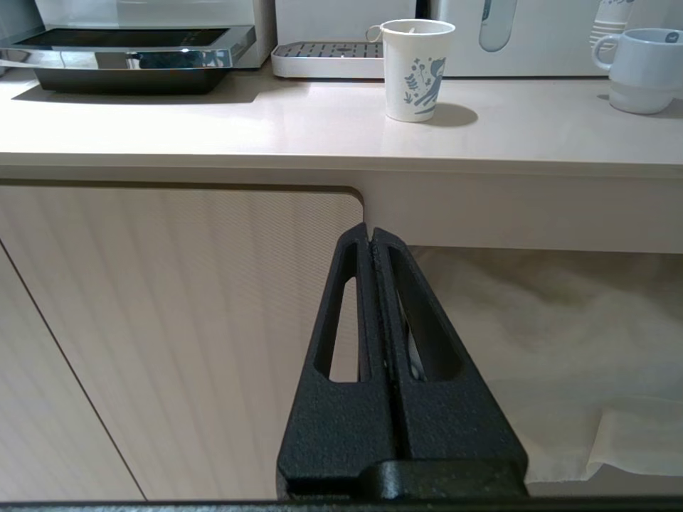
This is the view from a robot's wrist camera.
**The surface at [276, 397] or the surface at [508, 195], farther from camera?
1. the surface at [276, 397]
2. the surface at [508, 195]**
1

**Say the depth of the surface at [131, 382].
1. 66.6 centimeters
2. 42.5 centimeters
3. 27.1 centimeters
4. 104.4 centimeters**
1

**depth from camera for the surface at [515, 200]
1. 80.7 centimeters
2. 46.1 centimeters
3. 26.3 centimeters
4. 141.3 centimeters**
2

**Depth estimate for the surface at [474, 33], please.
1. 29.7 centimeters
2. 59.5 centimeters
3. 14.8 centimeters
4. 7.4 centimeters**
2

